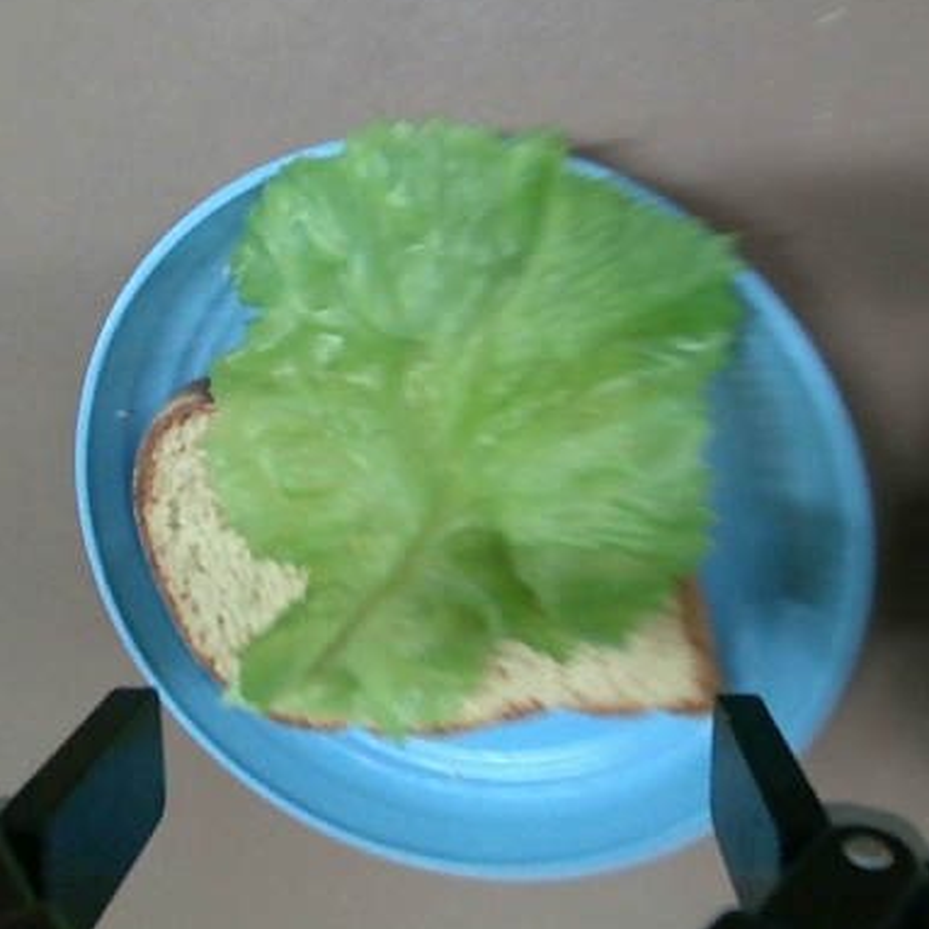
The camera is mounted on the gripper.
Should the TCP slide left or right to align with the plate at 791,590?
Looks like right.

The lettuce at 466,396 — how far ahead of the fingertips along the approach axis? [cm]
Around 3.8 cm to go.

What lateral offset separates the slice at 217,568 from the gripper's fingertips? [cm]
5.9 cm left, approximately.

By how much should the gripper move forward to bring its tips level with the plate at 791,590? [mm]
50 mm.

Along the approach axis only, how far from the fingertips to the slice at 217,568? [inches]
Roughly 2.6 in ahead of the tips.

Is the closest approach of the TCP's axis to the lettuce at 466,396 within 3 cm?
no

